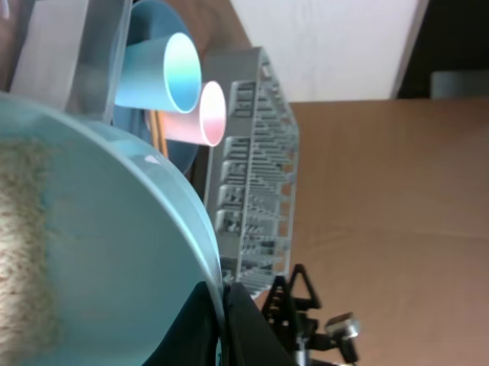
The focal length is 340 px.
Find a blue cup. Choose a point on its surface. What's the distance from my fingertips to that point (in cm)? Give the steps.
Where the fingertips would meet: pixel (212, 298), depth ≈ 9.5 cm
Blue cup: pixel (161, 76), depth ≈ 30.4 cm
Forward = object depth - fingertip depth = 30.4 - 9.5 = 20.9 cm
Right of the fingertips ≈ -4.8 cm
Down from the fingertips ≈ -12.5 cm
Straight-line distance = sqrt(forward^2 + right^2 + down^2) = sqrt(20.9^2 + (-4.8)^2 + (-12.5)^2) = 24.8 cm
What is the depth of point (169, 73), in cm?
36.0
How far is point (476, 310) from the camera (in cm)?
92.2
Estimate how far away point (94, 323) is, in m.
0.14
